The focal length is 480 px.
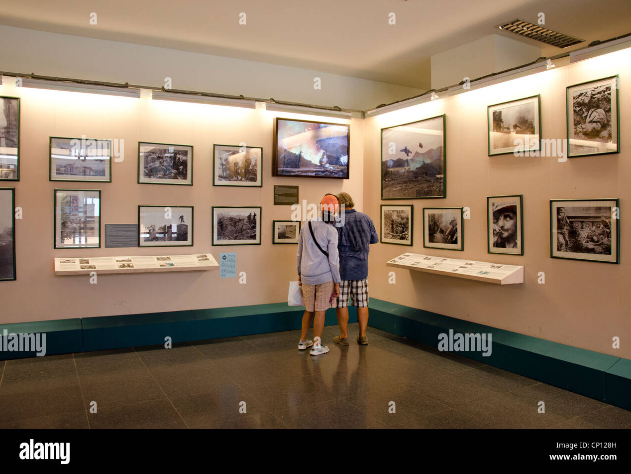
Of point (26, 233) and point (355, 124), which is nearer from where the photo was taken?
point (26, 233)

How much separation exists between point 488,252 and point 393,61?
378 centimetres

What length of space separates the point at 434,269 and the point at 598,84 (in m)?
3.13

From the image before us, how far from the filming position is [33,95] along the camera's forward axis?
22.3 ft

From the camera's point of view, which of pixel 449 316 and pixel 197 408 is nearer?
pixel 197 408

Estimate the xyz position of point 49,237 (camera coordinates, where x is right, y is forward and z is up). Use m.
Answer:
(-3.83, 6.95, -0.01)

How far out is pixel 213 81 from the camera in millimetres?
8079

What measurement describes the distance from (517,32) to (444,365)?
487cm

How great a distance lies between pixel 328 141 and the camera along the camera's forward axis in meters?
8.83

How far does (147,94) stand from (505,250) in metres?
5.82

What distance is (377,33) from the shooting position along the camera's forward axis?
23.3ft

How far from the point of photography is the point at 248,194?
27.2 feet

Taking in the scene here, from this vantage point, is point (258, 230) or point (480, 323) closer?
point (480, 323)

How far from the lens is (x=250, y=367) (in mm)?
6110

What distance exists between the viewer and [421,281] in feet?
26.4

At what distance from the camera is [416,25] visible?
6.80m

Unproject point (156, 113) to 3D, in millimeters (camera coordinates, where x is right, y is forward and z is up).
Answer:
(-2493, 7556, 1935)

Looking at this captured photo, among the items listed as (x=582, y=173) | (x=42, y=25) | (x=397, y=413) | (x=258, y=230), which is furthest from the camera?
(x=258, y=230)

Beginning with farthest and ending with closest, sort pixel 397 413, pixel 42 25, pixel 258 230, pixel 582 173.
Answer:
1. pixel 258 230
2. pixel 42 25
3. pixel 582 173
4. pixel 397 413

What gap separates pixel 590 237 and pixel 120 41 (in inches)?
281

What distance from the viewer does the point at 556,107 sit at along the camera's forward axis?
19.5 feet

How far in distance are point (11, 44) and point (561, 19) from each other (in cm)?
761

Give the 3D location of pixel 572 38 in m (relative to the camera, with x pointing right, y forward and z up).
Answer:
(3.82, 7.13, 2.94)
